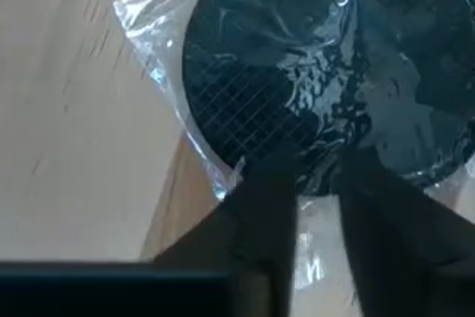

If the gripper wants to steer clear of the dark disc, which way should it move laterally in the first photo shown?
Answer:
left
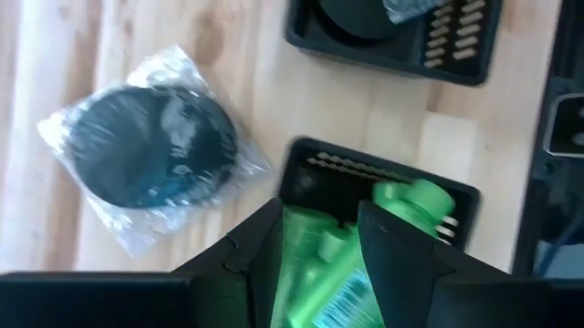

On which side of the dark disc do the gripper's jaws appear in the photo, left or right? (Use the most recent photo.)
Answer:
right
